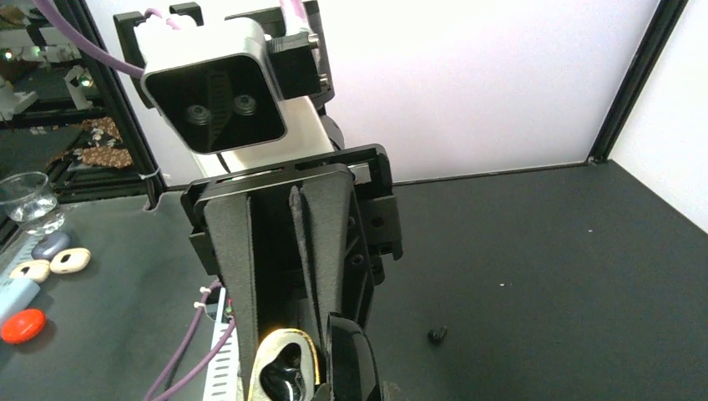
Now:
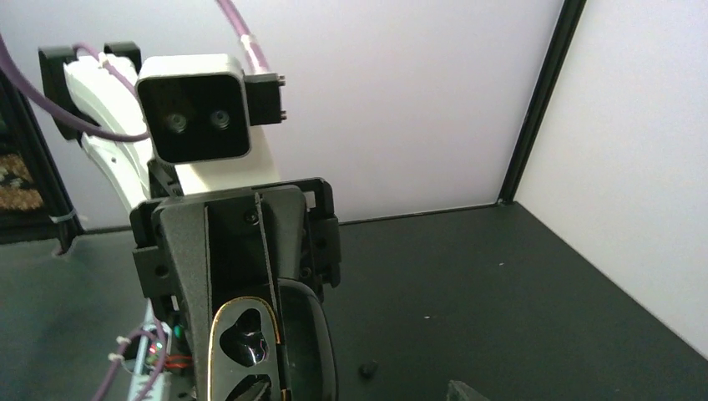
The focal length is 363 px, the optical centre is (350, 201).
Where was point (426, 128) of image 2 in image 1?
[507, 77]
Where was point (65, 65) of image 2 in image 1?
[135, 27]
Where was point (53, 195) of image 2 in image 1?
[140, 154]
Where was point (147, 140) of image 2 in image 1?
hidden
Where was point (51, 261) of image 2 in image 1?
[143, 215]
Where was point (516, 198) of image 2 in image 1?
[611, 156]
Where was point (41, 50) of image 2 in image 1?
[115, 17]
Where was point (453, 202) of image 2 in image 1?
[534, 161]
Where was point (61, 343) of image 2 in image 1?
[154, 289]
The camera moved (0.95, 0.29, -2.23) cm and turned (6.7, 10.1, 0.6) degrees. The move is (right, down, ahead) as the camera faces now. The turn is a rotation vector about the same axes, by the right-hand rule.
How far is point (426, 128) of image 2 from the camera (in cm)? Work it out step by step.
Match in image 1: (507, 77)
Lens distortion: small
Corrected for the turn = (507, 77) rotated by (-6.7, -10.1, -0.6) degrees = (431, 127)
Parallax in x = 431 - 426 = 5 px, too small to triangulate
Estimated depth ≈ 80.8 cm
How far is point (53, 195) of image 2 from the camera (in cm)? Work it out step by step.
Match in image 1: (140, 154)
Lens distortion: small
Corrected for the turn = (140, 154) rotated by (-6.7, -10.1, -0.6) degrees = (46, 196)
Parallax in x = 46 - 53 = -7 px, too small to triangulate
Estimated depth ≈ 64.1 cm
